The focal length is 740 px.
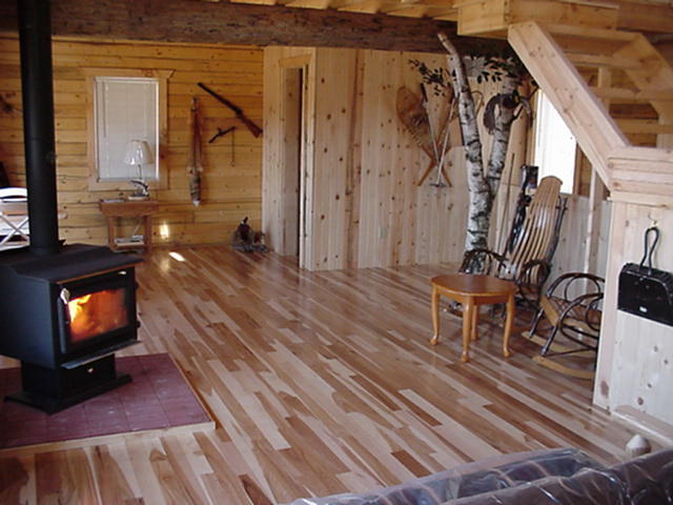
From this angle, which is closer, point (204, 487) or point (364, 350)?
point (204, 487)

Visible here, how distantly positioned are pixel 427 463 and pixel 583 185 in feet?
13.0

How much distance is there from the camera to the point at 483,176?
5.99 metres

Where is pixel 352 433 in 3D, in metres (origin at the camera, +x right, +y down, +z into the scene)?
(0.08, 0.91, 3.75)

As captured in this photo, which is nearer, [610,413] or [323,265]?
[610,413]

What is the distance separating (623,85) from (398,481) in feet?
14.2

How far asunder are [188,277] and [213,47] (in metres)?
2.88

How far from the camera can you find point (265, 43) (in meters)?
5.62

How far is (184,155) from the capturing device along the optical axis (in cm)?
861

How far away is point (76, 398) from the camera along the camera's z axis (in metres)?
3.89

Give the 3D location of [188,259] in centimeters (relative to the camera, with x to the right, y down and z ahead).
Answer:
(-160, 7, 806)

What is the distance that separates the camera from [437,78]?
6270 mm

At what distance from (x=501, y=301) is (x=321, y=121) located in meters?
3.24

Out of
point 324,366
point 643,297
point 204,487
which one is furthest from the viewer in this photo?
point 324,366

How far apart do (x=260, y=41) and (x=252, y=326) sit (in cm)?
214

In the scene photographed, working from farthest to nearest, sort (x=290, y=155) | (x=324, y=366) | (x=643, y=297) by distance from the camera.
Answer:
1. (x=290, y=155)
2. (x=324, y=366)
3. (x=643, y=297)

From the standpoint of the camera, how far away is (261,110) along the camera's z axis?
887cm

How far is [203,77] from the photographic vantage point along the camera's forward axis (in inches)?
336

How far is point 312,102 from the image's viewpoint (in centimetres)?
736

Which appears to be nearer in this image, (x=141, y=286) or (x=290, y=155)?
(x=141, y=286)

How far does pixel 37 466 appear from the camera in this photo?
3291 mm

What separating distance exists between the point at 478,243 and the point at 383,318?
999 millimetres

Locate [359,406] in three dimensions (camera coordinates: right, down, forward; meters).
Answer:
(0.12, 0.85, 4.10)
